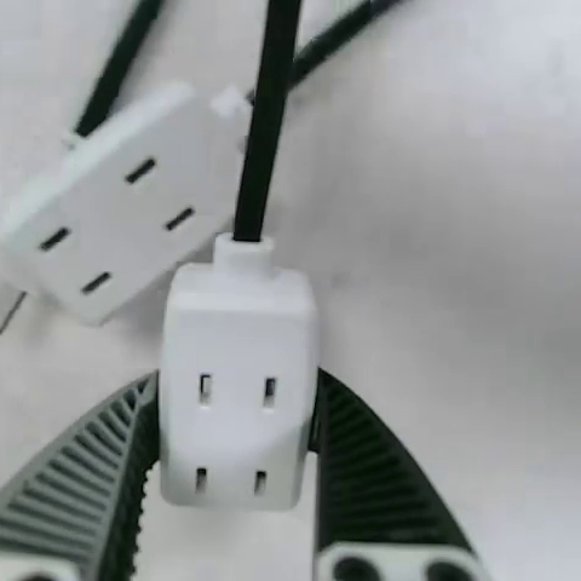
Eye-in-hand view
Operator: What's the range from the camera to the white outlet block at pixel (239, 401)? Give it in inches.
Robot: 4.2 inches
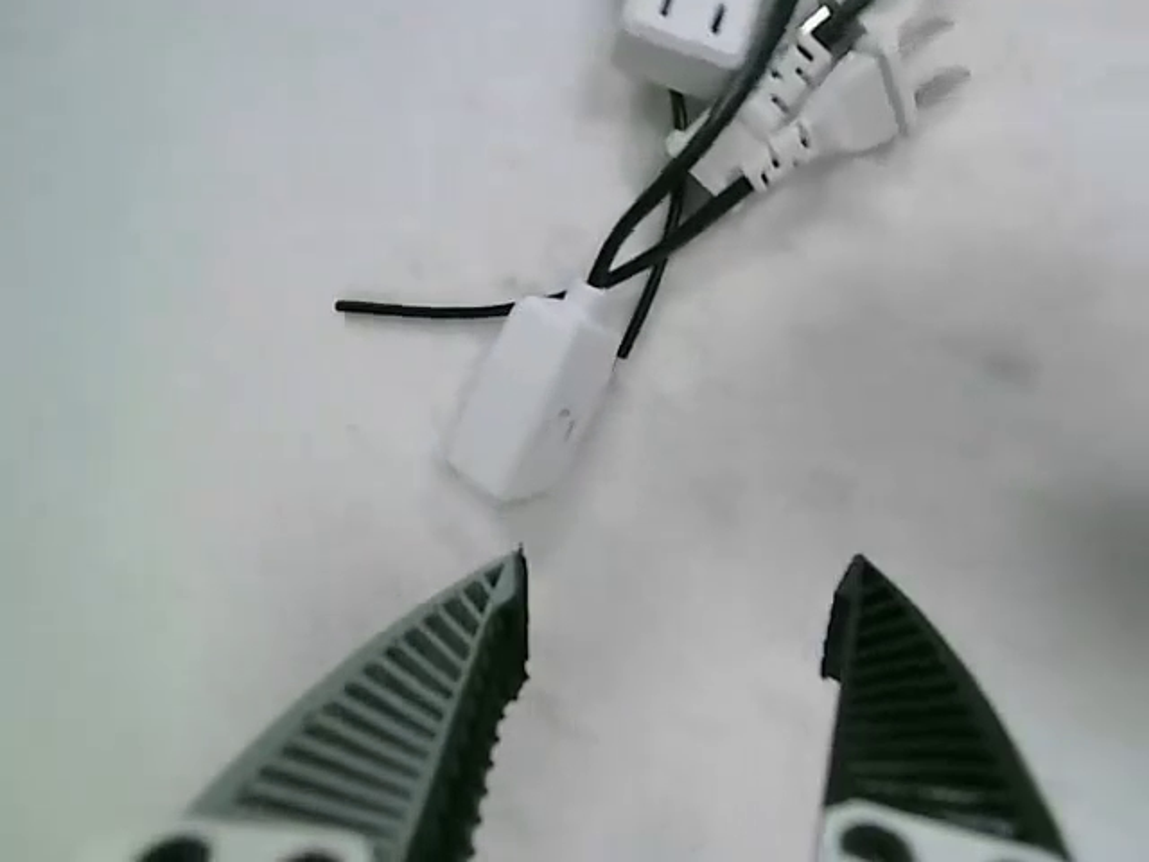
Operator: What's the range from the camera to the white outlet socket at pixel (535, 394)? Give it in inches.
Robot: 7.5 inches
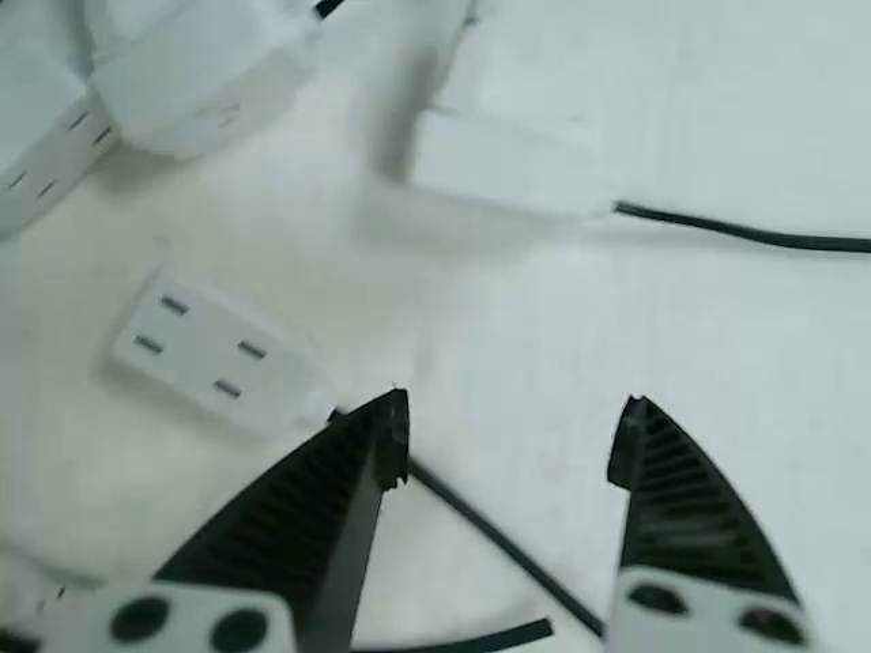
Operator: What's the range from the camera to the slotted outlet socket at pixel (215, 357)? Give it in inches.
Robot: 6.9 inches
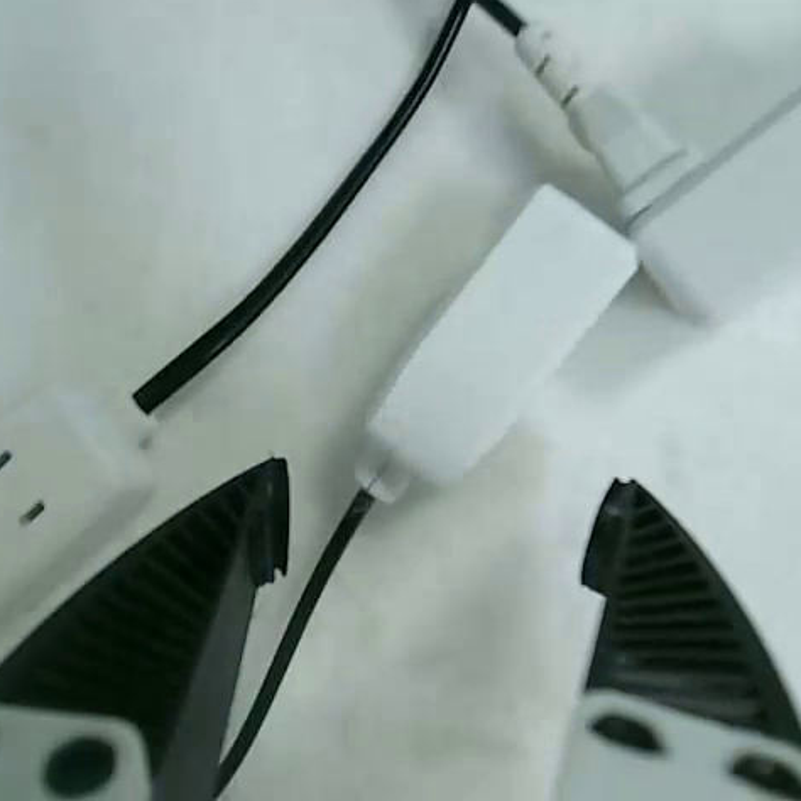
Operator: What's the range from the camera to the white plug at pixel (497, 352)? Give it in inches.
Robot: 4.9 inches
